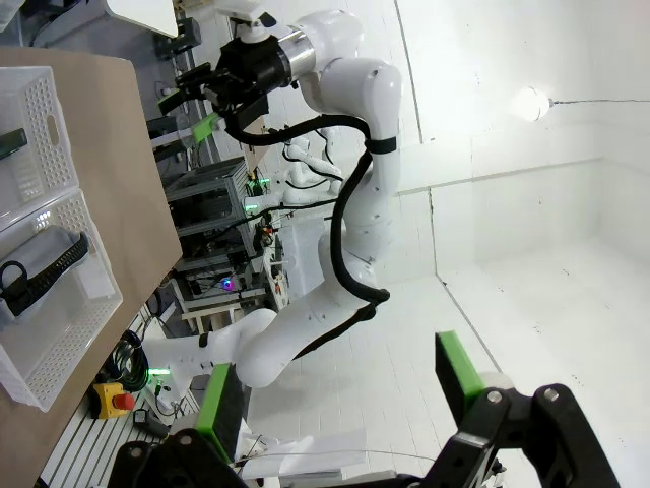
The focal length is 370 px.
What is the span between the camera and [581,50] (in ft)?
9.468

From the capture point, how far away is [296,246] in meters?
2.764

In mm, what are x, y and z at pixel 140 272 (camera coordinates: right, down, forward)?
(-405, 48, 772)

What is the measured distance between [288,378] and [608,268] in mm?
3576

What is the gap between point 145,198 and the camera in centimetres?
84.6

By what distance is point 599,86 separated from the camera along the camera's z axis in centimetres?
303.6

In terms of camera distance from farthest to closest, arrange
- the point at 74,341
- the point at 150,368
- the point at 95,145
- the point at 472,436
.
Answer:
1. the point at 150,368
2. the point at 95,145
3. the point at 74,341
4. the point at 472,436

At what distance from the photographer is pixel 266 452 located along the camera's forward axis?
1100mm

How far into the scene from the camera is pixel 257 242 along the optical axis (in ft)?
8.652

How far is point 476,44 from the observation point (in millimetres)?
3008

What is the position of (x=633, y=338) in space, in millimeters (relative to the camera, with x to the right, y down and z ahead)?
(2629, 718, 2209)

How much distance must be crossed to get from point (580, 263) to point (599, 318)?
103.7 centimetres

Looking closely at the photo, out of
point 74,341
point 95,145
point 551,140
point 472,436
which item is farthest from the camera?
point 551,140

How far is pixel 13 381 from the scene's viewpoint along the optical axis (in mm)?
307

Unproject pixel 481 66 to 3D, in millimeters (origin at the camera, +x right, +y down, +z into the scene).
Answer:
(1625, -1844, 3105)

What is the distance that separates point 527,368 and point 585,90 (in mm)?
3108

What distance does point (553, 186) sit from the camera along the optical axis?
3.617 metres

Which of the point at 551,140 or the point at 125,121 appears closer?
the point at 125,121

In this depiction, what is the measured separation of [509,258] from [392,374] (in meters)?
2.223

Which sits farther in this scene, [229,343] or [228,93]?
[229,343]

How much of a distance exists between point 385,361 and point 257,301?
1.227 meters

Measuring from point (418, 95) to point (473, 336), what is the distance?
2324mm

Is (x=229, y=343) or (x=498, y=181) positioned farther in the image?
(x=498, y=181)
